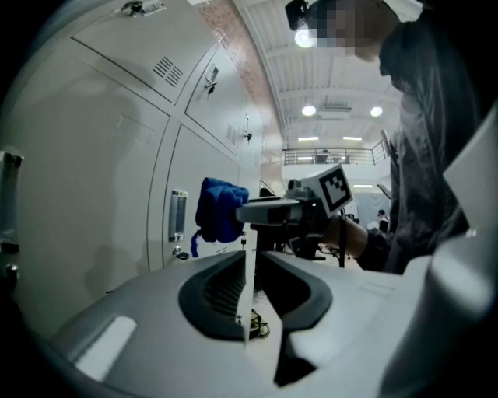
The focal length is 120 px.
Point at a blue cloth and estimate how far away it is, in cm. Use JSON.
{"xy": [220, 198], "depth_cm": 14.2}
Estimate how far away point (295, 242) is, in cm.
17.8
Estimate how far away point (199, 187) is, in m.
0.281
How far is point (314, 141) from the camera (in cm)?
423.1
